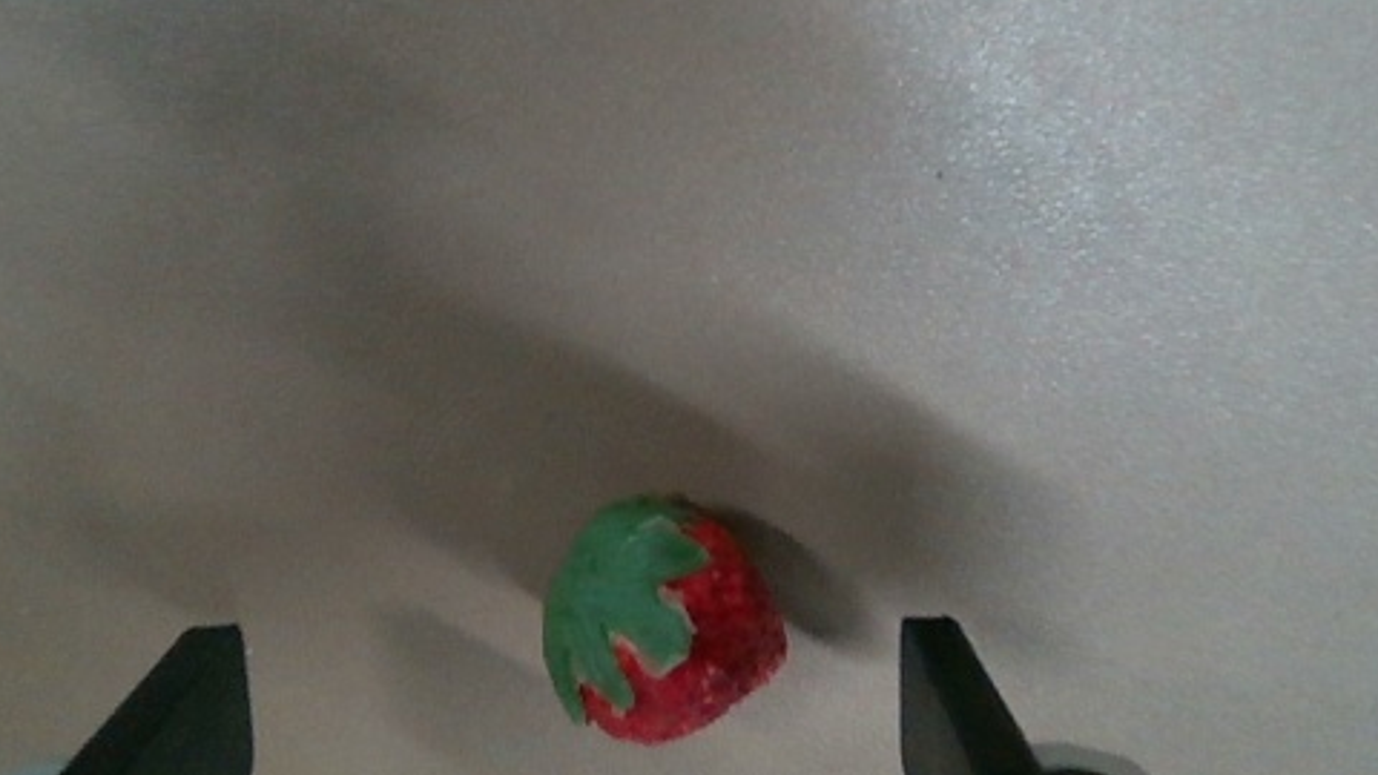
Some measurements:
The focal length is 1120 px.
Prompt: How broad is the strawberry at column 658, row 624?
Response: 3.1 cm

